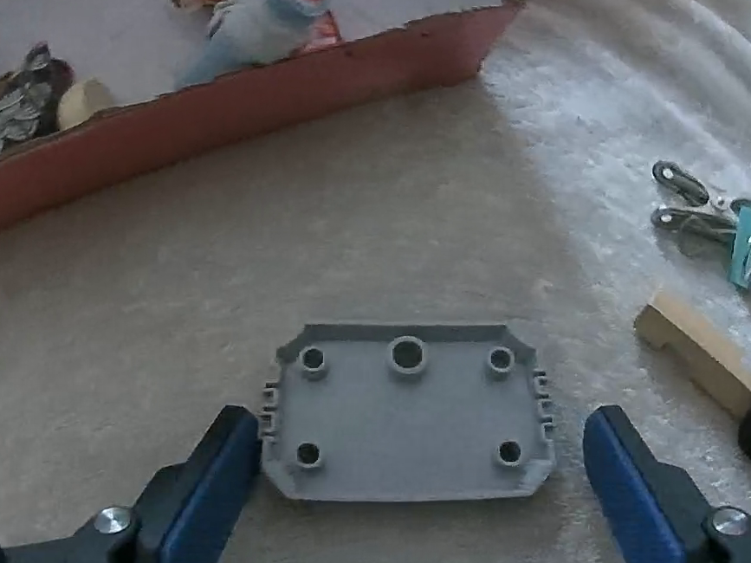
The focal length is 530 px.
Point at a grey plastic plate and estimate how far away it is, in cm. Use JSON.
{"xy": [372, 411], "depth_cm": 11.8}
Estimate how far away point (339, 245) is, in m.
0.152
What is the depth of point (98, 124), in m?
0.121
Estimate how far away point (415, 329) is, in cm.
12.8
